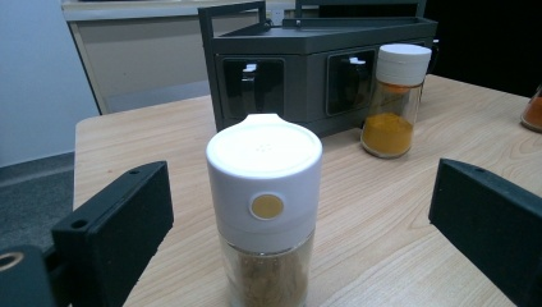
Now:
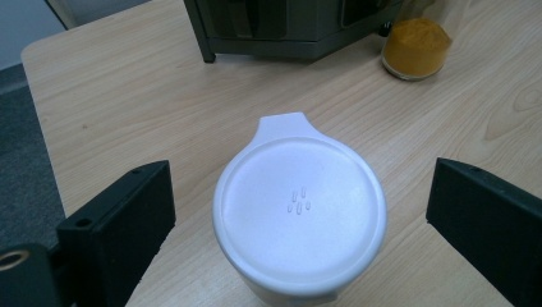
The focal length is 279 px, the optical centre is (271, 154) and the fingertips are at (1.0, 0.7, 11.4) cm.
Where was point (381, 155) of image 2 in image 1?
[358, 206]
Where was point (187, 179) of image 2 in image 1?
[186, 212]
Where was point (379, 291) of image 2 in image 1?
out of view
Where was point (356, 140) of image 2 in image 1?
[337, 195]
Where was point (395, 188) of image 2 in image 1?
[369, 232]
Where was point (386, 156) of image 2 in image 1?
[362, 208]
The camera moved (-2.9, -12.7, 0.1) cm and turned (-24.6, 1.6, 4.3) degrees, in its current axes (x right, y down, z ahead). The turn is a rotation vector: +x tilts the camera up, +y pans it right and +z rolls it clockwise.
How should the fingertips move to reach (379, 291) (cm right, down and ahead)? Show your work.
Match in image 1: out of view, so can't triangulate
Depth by eye ≈ 25.4 cm
Right of the camera = (x − centre x) × depth / focal length = (379 − 271) × 25.4 / 279 = 9.8 cm
Down from the camera = (y − centre y) × depth / focal length = (291 − 154) × 25.4 / 279 = 12.5 cm
From the fingertips = (right, down, depth) − fingertips = (9.8, 12.5, 25.4) − (1.0, 0.7, 11.4) = (8.8, 11.8, 14.0) cm
Between the fingers? no
